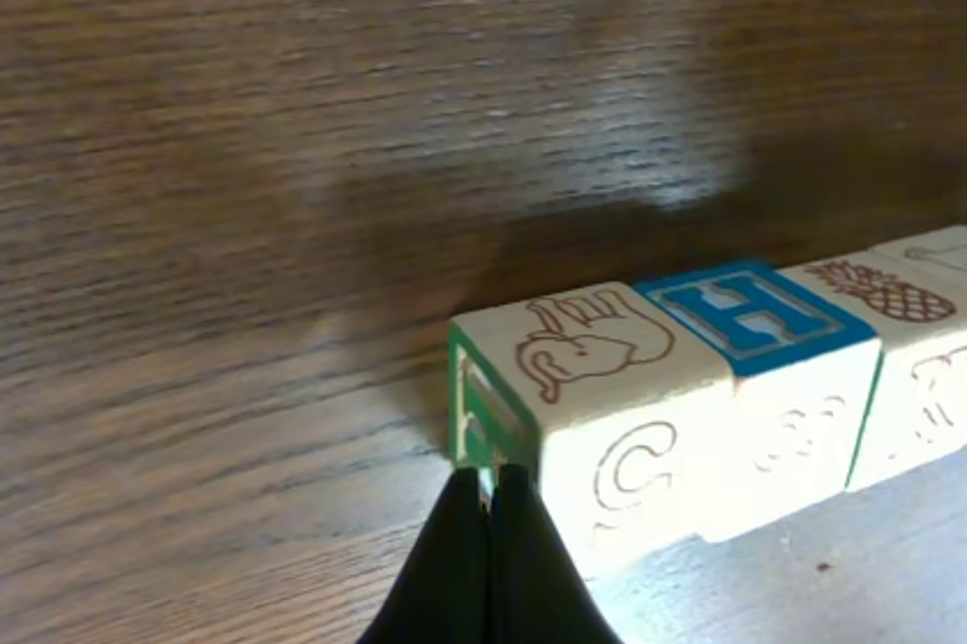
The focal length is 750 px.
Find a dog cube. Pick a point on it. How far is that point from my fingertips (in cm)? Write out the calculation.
Where the fingertips would meet: at (488, 506), depth ~ 9.5 cm
Dog cube: at (799, 347), depth ~ 11.1 cm
Forward = object depth - fingertip depth = 11.1 - 9.5 = 1.6 cm
Right of the fingertips ~ 4.6 cm
Down from the fingertips ~ -1.8 cm
Straight-line distance = sqrt(forward**2 + right**2 + down**2) = sqrt(1.6**2 + 4.6**2 + (-1.8)**2) = 5.2 cm
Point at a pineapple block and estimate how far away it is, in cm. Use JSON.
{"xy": [938, 324], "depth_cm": 12.3}
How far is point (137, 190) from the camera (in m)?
0.090
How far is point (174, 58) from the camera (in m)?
0.086
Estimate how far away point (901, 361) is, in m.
0.118
